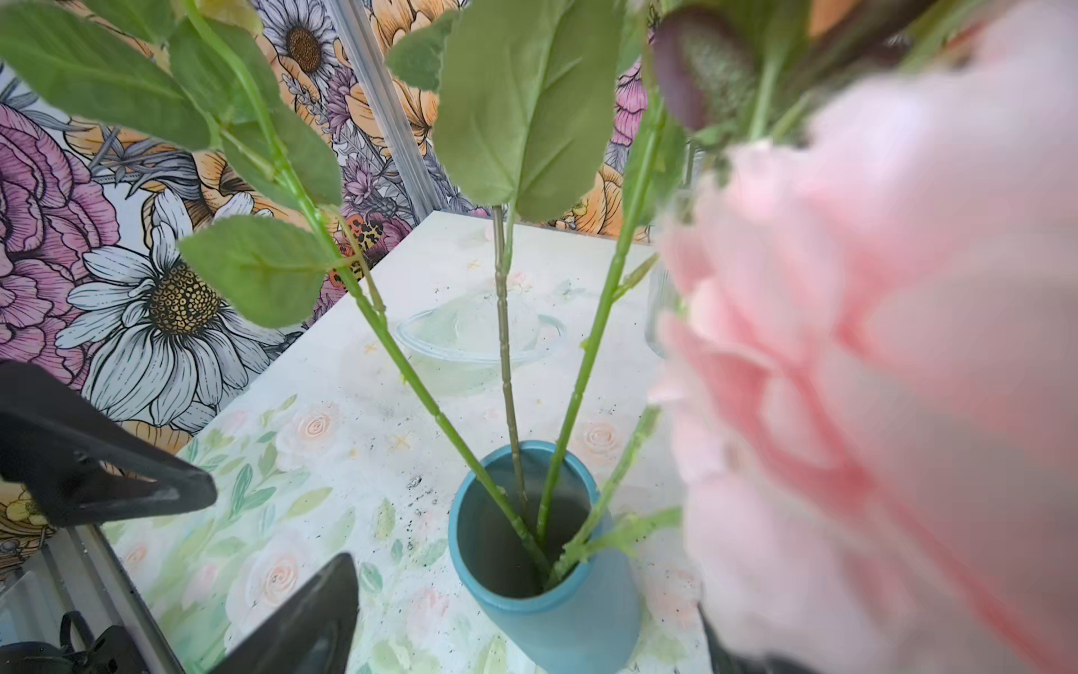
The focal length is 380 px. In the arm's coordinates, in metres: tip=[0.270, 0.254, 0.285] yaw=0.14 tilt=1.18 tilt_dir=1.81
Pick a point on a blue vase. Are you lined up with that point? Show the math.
Blue vase: at (574, 625)
Where the gripper would land, going straight down: (582, 629)
Offset right in the image ≈ -0.005 m
Offset up in the image ≈ 0.002 m
Image right, in the arm's axes = (cos(yaw), sin(yaw)) = (cos(0.14), sin(0.14)) = (0.990, 0.140)
Image up, in the arm's axes = (-sin(yaw), cos(yaw)) = (-0.140, 0.990)
Move = offset right · image right + offset up · image up = -0.005 · (0.990, 0.140) + 0.002 · (-0.140, 0.990) = (-0.005, 0.001) m
Target = tip + move = (0.270, 0.254) + (-0.005, 0.001) = (0.265, 0.255) m
Length of the move = √((-0.005)² + 0.001²) = 0.005 m
Lined up (within 0.02 m)? 0.005 < 0.02, so yes
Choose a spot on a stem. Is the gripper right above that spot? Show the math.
Stem: at (544, 515)
Where the gripper would land, going straight down: (582, 629)
Offset right in the image ≈ -0.016 m
Offset up in the image ≈ 0.046 m
Image right, in the arm's axes = (cos(yaw), sin(yaw)) = (cos(0.14), sin(0.14)) = (0.990, 0.140)
Image up, in the arm's axes = (-sin(yaw), cos(yaw)) = (-0.140, 0.990)
Move = offset right · image right + offset up · image up = -0.016 · (0.990, 0.140) + 0.046 · (-0.140, 0.990) = (-0.022, 0.043) m
Target = tip + move = (0.270, 0.254) + (-0.022, 0.043) = (0.248, 0.297) m
Length of the move = √((-0.022)² + 0.043²) = 0.048 m
Lined up (within 0.02 m)? 0.048 ≥ 0.02, so no
